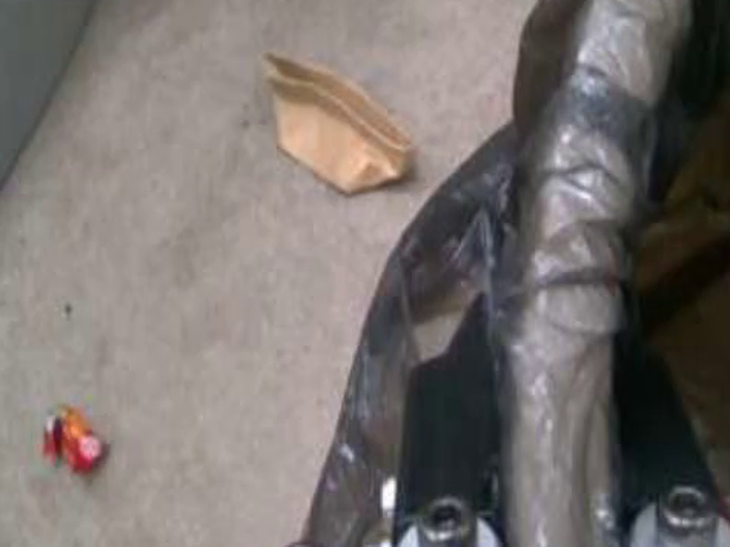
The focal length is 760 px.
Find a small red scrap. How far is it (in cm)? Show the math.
Position in the image: (69, 441)
Edges: (48, 419), (96, 467)
Apparent size = sqrt((96 - 48)^2 + (467 - 419)^2) = 68 px
True size ≈ 5.6 cm
Depth = focal length * true size / apparent size = 760 * 5.6 / 68 = 62.6 cm
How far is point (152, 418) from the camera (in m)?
0.672
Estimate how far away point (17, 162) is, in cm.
83.1
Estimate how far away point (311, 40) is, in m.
0.945
